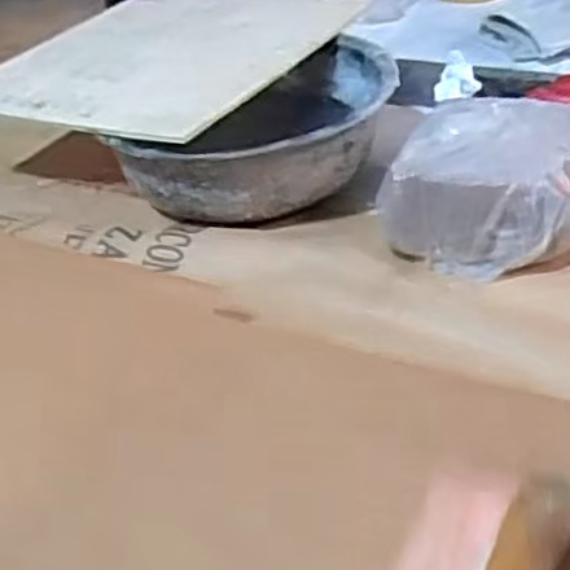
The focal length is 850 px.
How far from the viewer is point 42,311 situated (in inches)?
18.43

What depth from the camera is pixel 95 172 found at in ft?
2.28

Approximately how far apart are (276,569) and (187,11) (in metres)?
0.56

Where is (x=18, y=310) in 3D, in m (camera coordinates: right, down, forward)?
(-0.145, 0.014, 0.468)

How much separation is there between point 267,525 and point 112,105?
13.73 inches

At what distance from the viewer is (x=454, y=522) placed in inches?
7.26

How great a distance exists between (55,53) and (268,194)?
0.27 m

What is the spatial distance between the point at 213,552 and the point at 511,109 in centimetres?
37.5

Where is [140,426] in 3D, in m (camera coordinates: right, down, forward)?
(-0.070, 0.069, 0.416)

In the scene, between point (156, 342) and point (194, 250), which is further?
point (194, 250)

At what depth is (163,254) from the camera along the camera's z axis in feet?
1.90

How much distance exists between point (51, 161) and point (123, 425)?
360 mm

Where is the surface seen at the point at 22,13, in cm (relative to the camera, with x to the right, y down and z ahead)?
(-35.1, -36.3, 115.2)

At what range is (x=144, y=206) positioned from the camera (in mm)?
633

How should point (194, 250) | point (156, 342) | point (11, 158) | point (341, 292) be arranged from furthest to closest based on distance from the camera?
1. point (11, 158)
2. point (194, 250)
3. point (341, 292)
4. point (156, 342)

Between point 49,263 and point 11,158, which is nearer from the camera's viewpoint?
point 49,263

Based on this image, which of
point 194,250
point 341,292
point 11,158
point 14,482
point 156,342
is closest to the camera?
point 14,482

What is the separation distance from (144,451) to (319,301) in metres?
0.15

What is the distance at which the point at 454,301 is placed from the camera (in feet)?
1.63

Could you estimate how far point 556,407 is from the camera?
41.7 cm

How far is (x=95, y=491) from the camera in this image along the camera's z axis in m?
0.39

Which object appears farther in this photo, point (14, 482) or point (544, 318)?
point (544, 318)

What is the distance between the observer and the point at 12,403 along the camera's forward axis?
42.8cm
